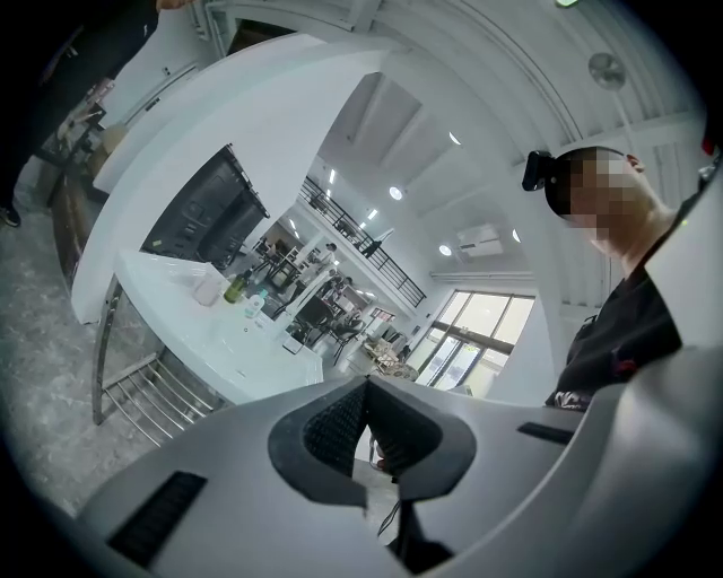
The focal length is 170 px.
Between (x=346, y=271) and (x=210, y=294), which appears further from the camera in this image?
(x=346, y=271)

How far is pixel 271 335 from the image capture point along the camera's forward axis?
0.643 meters

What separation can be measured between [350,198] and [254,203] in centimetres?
504.7

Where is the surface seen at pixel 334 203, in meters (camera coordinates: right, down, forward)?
(-1.066, -3.212, 5.899)

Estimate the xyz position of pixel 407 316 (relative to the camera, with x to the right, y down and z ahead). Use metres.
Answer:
(1.703, 1.049, 6.500)

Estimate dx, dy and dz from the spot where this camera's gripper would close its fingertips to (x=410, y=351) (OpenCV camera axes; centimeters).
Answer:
(167.2, 216.3, 567.9)

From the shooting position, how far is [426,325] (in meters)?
5.957

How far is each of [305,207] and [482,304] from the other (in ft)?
22.567

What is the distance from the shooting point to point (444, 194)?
4682 mm

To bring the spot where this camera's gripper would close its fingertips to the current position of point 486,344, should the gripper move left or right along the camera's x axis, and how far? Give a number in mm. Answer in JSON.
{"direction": "right", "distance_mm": 3331}

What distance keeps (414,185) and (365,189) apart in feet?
5.837

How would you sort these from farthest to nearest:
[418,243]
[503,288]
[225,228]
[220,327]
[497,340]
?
[418,243] → [503,288] → [497,340] → [225,228] → [220,327]

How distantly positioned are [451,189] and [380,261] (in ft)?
11.322

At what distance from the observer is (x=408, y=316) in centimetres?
647.8

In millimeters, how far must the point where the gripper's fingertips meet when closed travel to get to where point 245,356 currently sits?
550

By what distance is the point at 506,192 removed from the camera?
3146mm

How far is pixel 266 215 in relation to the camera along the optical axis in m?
1.929

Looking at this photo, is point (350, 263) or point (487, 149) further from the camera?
point (350, 263)

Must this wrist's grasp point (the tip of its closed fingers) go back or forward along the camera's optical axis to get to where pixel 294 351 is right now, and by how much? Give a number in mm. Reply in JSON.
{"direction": "forward", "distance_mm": 541}

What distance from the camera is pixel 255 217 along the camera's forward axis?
179.4cm

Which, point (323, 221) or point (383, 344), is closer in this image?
point (383, 344)

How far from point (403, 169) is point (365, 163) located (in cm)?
149.4

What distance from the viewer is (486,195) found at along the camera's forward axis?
375.6 centimetres

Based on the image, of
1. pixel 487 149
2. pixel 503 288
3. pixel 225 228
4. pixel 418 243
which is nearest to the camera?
pixel 225 228

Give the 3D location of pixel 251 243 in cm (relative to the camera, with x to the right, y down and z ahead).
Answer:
(-261.7, -109.1, 348.8)

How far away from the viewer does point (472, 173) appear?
142.22 inches

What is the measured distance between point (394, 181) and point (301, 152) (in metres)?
4.040
